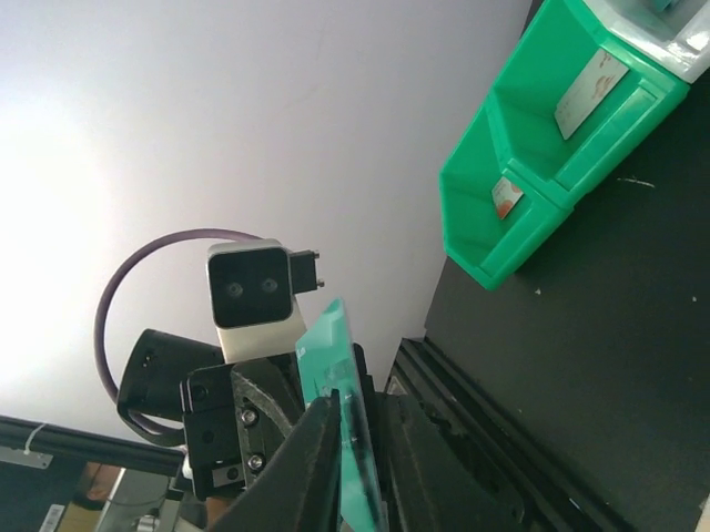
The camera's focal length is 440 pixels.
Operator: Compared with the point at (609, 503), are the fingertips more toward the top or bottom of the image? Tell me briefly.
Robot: The fingertips are closer to the top edge than the point at (609, 503).
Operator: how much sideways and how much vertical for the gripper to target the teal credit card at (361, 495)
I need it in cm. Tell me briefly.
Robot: 0.0cm left and 2.0cm down to line up with the teal credit card at (361, 495).
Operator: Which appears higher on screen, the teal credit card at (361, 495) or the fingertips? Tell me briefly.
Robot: The fingertips are higher in the 2D image.
